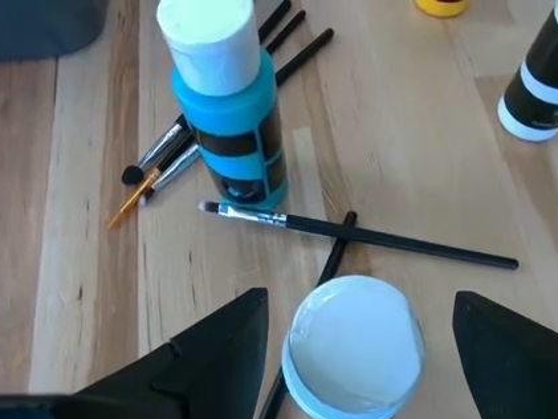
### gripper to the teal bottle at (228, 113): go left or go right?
Left

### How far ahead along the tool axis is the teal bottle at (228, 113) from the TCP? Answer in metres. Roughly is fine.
0.04 m

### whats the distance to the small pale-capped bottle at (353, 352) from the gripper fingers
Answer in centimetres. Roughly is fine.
3 cm

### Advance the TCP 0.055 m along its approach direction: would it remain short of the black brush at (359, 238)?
Yes

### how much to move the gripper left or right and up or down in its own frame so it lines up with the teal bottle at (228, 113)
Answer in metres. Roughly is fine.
0.04 m left, then 0.05 m up

